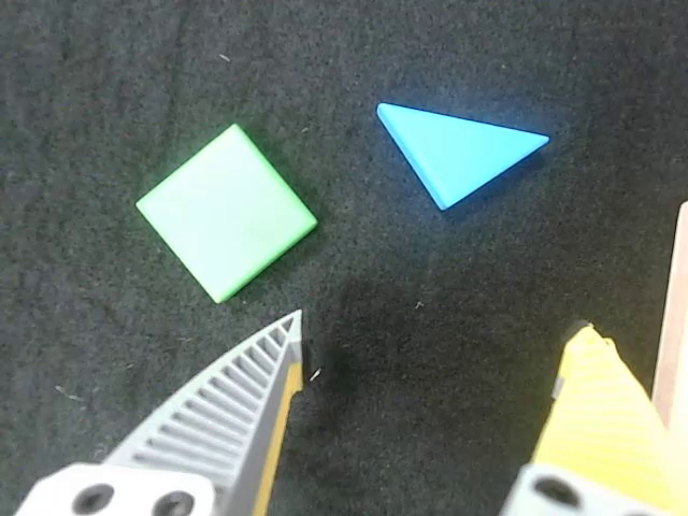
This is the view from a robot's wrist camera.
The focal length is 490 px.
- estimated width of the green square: 35 mm.
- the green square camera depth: 131 mm.
